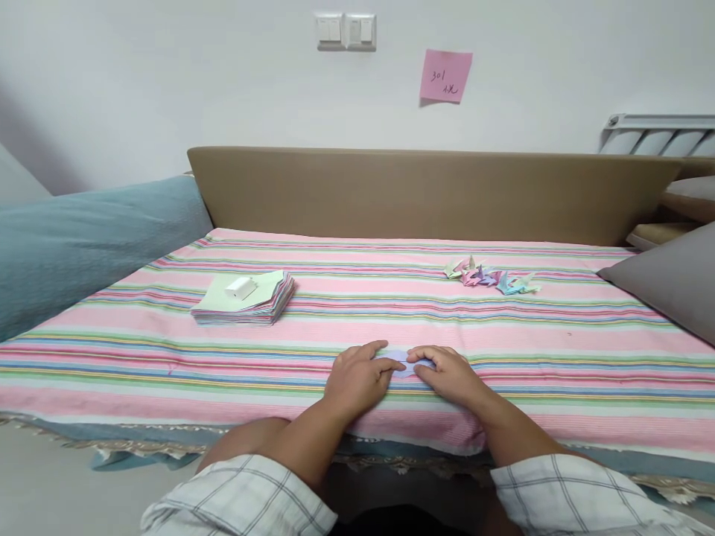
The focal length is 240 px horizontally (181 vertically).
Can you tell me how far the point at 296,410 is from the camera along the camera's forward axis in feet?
1.103

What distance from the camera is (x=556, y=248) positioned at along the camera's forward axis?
2.475 ft

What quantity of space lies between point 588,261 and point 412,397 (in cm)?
77.3

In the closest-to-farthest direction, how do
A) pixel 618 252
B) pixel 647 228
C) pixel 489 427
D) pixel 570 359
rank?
pixel 489 427, pixel 570 359, pixel 647 228, pixel 618 252

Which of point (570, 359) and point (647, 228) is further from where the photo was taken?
point (647, 228)

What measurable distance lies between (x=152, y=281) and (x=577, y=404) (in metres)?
0.878

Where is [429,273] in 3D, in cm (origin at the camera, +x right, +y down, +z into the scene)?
(19.8, 2.0, 63.3)

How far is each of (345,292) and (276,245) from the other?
35.4 cm

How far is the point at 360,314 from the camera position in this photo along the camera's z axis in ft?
1.577

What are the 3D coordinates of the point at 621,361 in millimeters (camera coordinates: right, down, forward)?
(430, 202, 341)

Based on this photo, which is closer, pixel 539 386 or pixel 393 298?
pixel 539 386

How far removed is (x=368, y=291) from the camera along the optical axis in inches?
21.92

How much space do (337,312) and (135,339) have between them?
0.344 meters

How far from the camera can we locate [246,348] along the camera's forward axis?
0.419m

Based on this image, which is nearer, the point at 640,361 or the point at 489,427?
the point at 489,427

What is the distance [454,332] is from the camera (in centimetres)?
42.2

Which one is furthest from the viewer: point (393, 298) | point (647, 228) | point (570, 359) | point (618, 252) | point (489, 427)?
point (618, 252)

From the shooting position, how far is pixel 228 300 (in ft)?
1.529

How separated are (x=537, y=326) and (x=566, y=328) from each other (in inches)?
2.16

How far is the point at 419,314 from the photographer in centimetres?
46.8

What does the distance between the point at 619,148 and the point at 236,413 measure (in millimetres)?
1380

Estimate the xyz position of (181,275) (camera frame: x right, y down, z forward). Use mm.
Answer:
(-438, 26, 654)

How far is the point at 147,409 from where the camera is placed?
1.223ft
